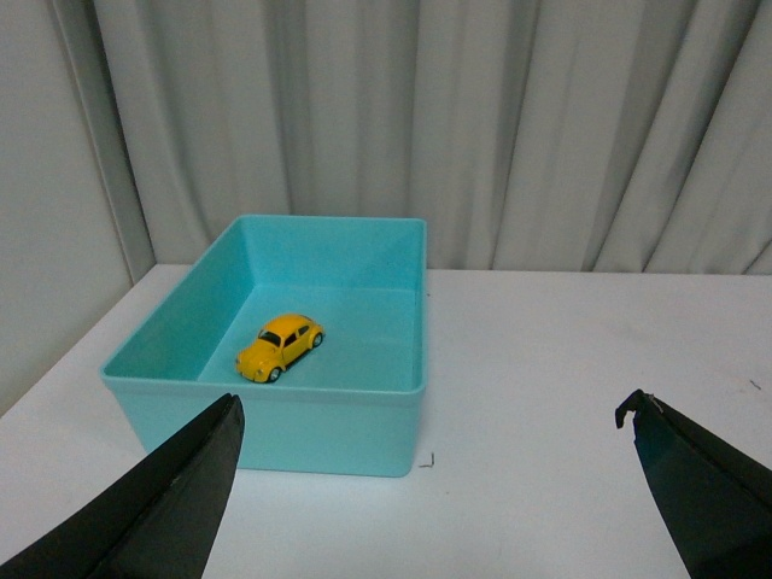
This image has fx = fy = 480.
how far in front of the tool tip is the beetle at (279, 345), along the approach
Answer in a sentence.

Only counting the approach direction, the beetle at (279, 345) is forward of the fingertip plane by 31 cm.

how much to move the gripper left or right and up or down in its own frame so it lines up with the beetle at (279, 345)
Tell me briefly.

Move 11 cm to the left and 21 cm down.

